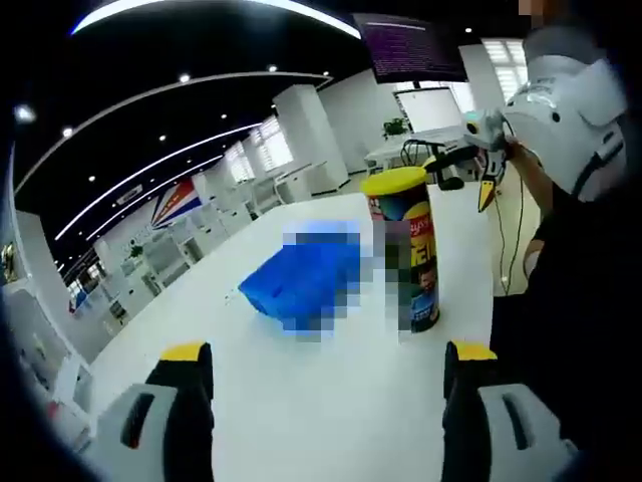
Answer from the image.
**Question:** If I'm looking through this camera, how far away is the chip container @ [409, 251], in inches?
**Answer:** The depth is 8.0 in.

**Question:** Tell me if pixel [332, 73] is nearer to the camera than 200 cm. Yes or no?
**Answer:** no

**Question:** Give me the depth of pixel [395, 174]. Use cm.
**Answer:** Depth: 19.5 cm.

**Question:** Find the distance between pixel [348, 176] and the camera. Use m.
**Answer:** Close to 5.079 m.

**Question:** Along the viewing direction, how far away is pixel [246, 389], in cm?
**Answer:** Maybe 25.9 cm.

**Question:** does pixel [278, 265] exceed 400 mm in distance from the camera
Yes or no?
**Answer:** yes

